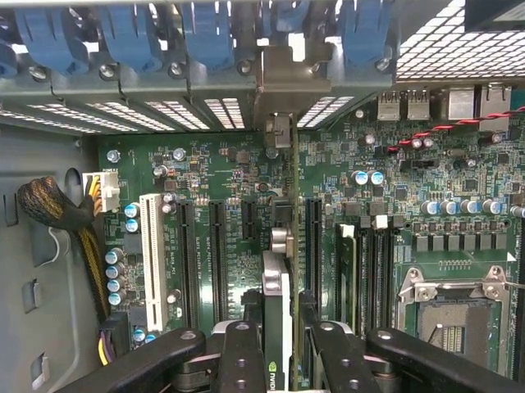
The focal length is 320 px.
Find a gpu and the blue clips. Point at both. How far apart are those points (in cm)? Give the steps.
Gpu: pixel (278, 287), depth ≈ 13.2 cm
Blue clips: pixel (204, 33), depth ≈ 8.1 cm
Offset in the image plane ≈ 8.0 cm
Depth offset = 13.2 - 8.1 = 5.1 cm
Straight-line distance = √(offset in the image plane² + depth offset²) = √(8.0² + 5.1²) = 9.5 cm
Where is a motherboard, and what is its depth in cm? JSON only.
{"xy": [229, 173], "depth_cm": 20.6}
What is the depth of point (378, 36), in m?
0.082
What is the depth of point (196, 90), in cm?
9.7
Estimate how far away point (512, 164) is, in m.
0.208
